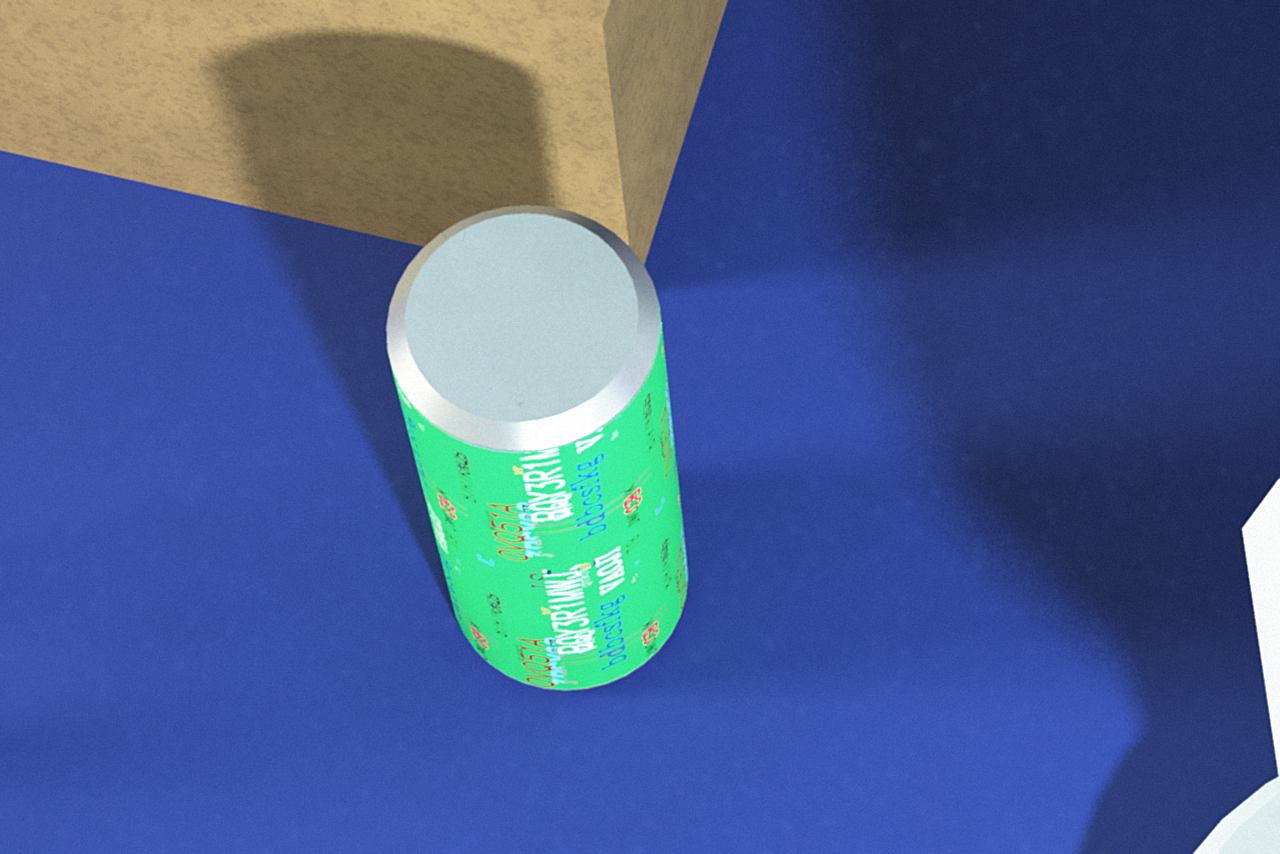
What's the range from the camera to point (630, 12) (millimetres)?
=> 782
Checking: how far is the can at (544, 442) from my camera right now (millimetres)?
=> 705
What's the distance to point (424, 41) from the camera position (millimetres)?
=> 784
What's the 3D distance point (424, 41) to point (494, 44) (millimetres)?
=> 17
